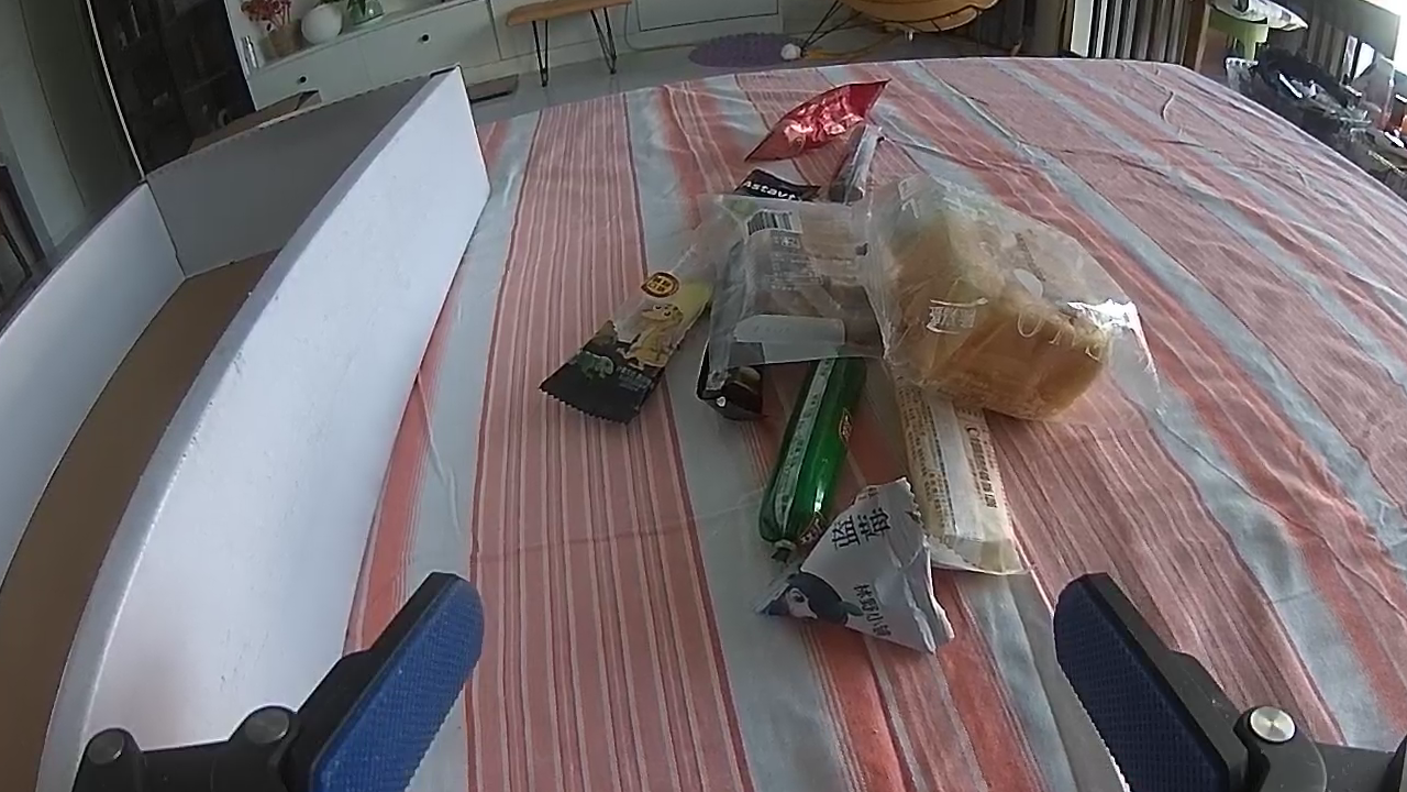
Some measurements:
Could the gripper sweep through the whole right half of the photo and hit the part of the long white cardboard box at pixel (x=205, y=376)? Return JSON.
=> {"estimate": "no"}
Is it true that the long beige biscuit bar is closer to the camera than the red foil packet at pixel (x=820, y=117)? Return JSON.
=> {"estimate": "yes"}
If a portrait-mode effect kept the foreground crisp and blurred the background, which of the red foil packet at pixel (x=820, y=117) or the long beige biscuit bar would end up sharper? Return JSON.
=> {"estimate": "the long beige biscuit bar"}
If you covered the half of the photo that does show the long beige biscuit bar, which half would stay visible, right or left? Return JSON.
=> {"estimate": "left"}
